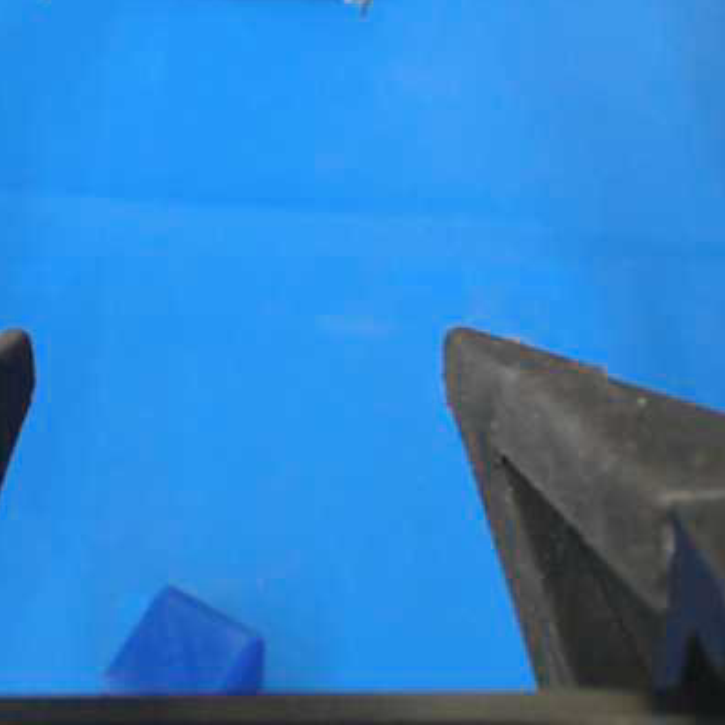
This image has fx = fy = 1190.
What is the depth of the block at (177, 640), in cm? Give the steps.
Physical size ≈ 4.4 cm
Edge pixels: (125, 640), (264, 640)
Size in the image = 264 - 125 = 139 px
Depth = focal length × physical size / size in the image = 1190 × 4.4 / 139 = 37.7 cm
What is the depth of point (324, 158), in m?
0.565
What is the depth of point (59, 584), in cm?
41.9
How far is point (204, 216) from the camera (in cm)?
53.9
